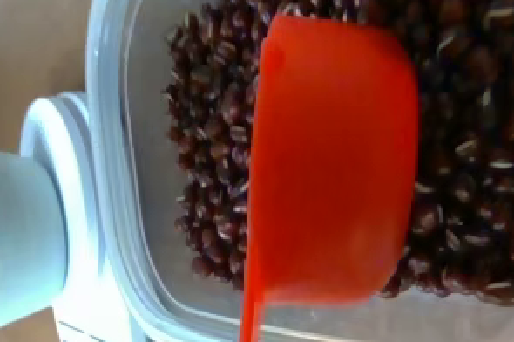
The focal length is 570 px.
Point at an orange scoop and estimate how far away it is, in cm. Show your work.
Position in the image: (333, 142)
Edges: (248, 214), (406, 225)
Size in pixels = √((406 - 248)² + (225 - 214)²) = 158 px
Actual size ≈ 3.0 cm
Distance from the camera = focal length × actual size / size in pixels = 570 × 3.0 / 158 = 10.8 cm
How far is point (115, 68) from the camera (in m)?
0.182
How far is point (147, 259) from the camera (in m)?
0.184
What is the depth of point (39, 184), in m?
0.345
